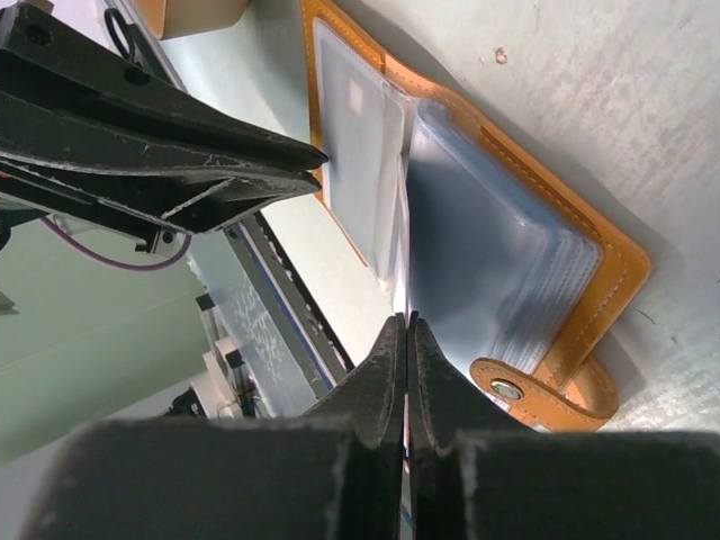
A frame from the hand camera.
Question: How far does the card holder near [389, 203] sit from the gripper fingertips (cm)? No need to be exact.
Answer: 5cm

